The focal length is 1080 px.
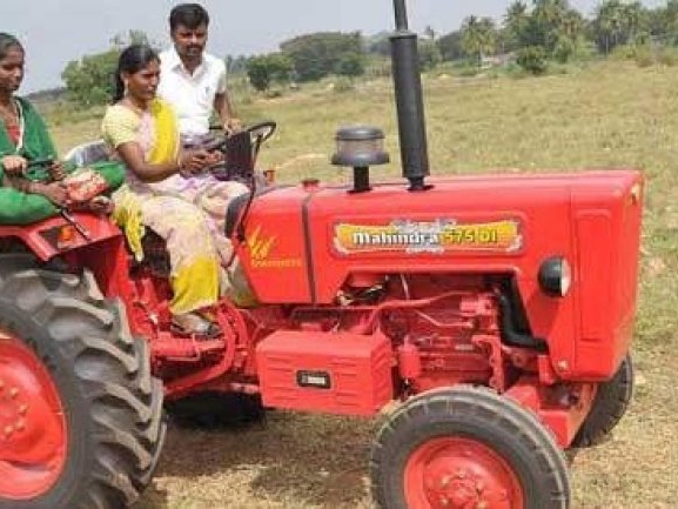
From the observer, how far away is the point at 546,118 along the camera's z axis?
19.9 meters

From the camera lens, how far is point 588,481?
15.1 ft

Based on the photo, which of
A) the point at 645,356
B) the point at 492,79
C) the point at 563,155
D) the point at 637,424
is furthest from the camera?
the point at 492,79

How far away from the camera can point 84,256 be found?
461 centimetres

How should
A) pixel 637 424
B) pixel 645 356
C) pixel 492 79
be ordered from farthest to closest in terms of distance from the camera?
pixel 492 79 > pixel 645 356 > pixel 637 424

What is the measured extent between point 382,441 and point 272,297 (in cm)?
85

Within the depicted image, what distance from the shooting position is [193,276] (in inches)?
175

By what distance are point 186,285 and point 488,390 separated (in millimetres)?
1346

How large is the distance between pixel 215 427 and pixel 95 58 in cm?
7038

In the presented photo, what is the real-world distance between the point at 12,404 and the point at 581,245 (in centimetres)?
239

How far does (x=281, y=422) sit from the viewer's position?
562cm

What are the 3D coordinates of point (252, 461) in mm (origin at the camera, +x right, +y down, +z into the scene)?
(-415, 988, 5163)

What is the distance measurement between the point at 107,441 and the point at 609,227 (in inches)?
79.0

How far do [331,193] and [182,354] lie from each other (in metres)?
0.95

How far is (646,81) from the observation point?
2671cm

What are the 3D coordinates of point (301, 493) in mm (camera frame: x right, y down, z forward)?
(-163, 1036, 4693)

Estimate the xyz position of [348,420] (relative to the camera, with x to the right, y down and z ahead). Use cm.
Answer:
(5, 85, 552)

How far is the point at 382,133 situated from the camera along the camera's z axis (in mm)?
4307

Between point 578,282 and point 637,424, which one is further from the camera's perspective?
point 637,424

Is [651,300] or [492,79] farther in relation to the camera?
[492,79]

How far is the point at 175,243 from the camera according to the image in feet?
14.5

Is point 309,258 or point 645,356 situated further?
point 645,356

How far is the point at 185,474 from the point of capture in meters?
5.07
